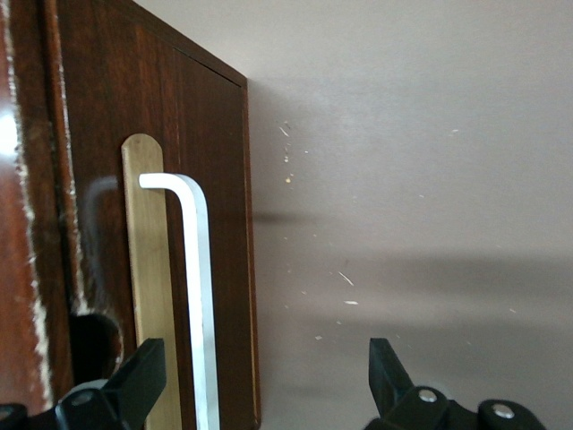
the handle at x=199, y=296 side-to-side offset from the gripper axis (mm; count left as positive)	35
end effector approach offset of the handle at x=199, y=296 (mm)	14
